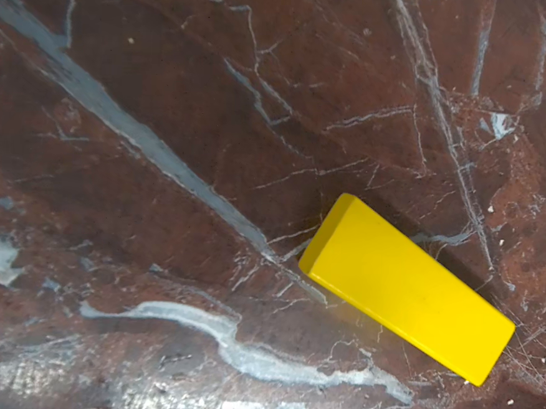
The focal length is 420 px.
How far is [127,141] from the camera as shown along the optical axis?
142mm

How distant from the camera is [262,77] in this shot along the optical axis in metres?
0.145

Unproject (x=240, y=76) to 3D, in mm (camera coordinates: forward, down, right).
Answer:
(144, -37, -8)

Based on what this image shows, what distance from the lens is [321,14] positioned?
14.6cm

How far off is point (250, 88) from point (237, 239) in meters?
0.047

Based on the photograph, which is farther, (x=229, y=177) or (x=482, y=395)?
(x=482, y=395)

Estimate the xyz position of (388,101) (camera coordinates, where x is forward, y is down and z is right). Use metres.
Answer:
(0.152, -0.035, 0.043)

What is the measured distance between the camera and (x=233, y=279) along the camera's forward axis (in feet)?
0.494

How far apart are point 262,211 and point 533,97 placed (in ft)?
0.398

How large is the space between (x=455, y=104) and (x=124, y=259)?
128 mm

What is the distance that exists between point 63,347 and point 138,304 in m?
0.024

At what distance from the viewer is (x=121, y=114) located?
0.462ft

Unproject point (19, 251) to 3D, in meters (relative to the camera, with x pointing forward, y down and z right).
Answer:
(0.141, 0.014, -0.069)

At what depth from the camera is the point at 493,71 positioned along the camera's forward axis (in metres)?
0.157

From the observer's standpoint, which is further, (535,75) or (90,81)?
(535,75)

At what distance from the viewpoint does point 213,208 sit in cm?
14.7

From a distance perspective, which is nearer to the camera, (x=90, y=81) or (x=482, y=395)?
(x=90, y=81)

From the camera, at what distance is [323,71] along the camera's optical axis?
14.8cm

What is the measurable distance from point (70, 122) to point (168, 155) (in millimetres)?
26

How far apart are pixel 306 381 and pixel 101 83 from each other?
114 millimetres

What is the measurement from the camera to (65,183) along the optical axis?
141mm
